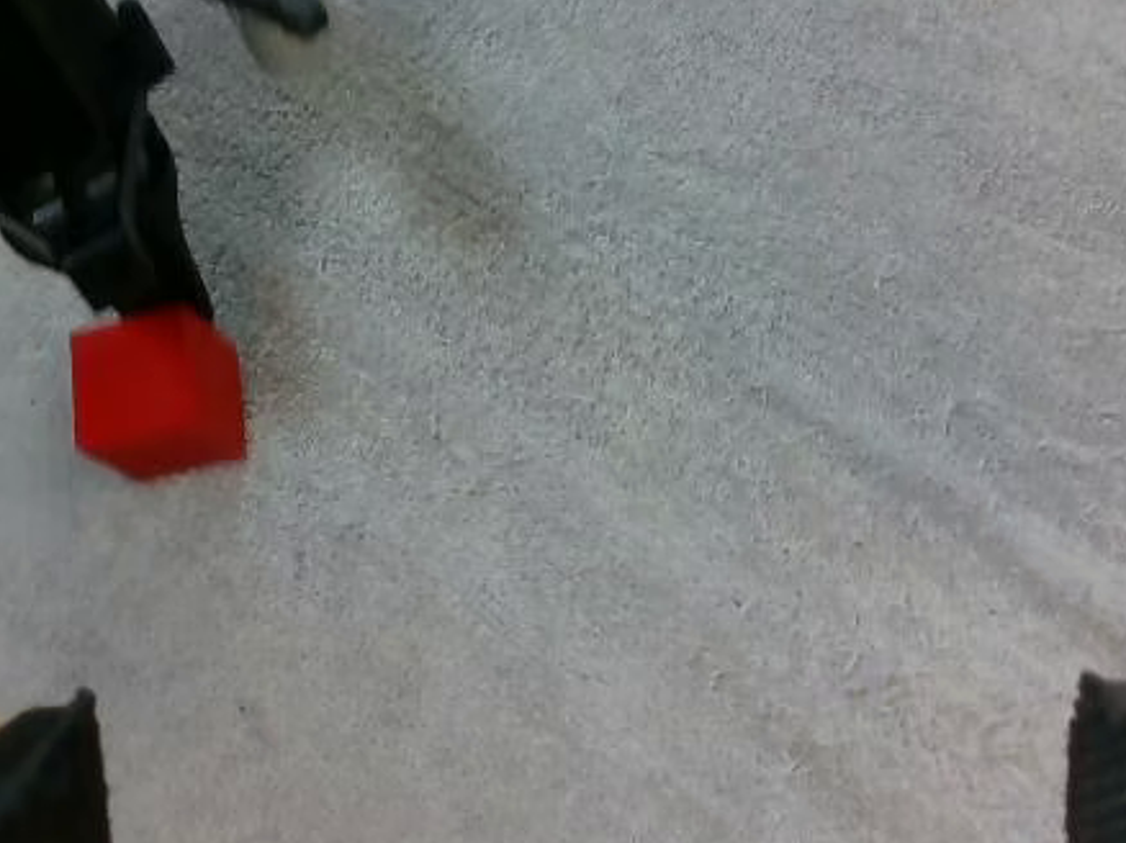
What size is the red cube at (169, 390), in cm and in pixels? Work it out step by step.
True span: about 5.4 cm
Opposite edges: (75, 398), (239, 385)
Span in the image = sqrt((239 - 75)^2 + (398 - 385)^2) = 165 px
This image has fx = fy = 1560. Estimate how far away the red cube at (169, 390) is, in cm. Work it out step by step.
Depth = focal length * true span / span in the image = 1560 * 5.4 / 165 = 51.1 cm
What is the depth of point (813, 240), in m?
0.478
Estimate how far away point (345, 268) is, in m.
0.526
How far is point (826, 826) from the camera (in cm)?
39.5
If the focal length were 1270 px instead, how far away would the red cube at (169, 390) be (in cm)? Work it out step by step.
Depth = focal length * true span / span in the image = 1270 * 5.4 / 165 = 41.6 cm
